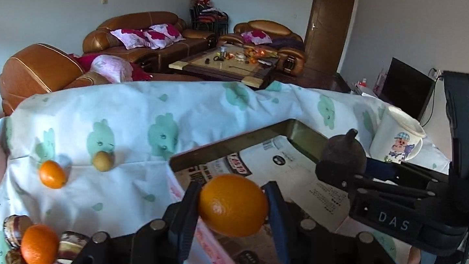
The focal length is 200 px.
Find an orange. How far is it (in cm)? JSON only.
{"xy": [234, 204], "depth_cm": 9.7}
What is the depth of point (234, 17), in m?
3.79
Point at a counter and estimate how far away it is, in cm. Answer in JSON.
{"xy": [124, 109], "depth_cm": 24.6}
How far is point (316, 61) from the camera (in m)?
3.93
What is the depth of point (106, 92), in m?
0.24
